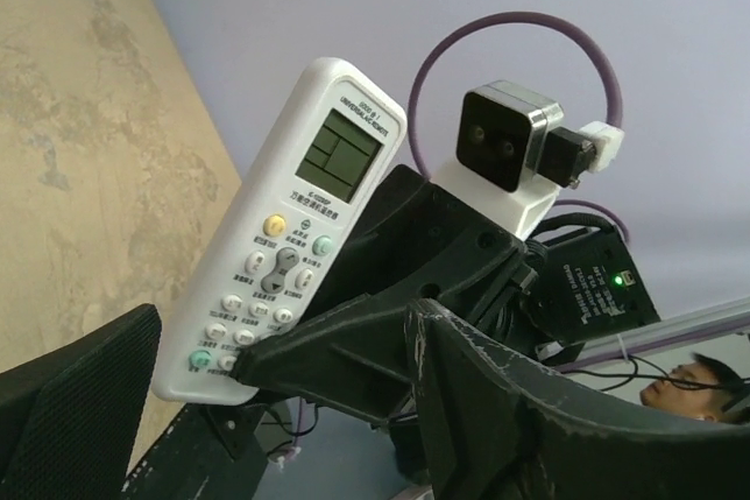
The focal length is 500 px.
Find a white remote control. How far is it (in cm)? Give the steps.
Pixel: (339, 127)
Opposite edges: (188, 401), (368, 79)
Span in pixels = √((368 − 188)² + (401 − 79)²) = 369 px
Real span ≈ 12.7 cm
Depth = focal length × real span ÷ span in pixels = 500 × 12.7 ÷ 369 = 17.2 cm
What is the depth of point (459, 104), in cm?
72.7
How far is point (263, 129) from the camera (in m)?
0.815
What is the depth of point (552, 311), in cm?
26.6
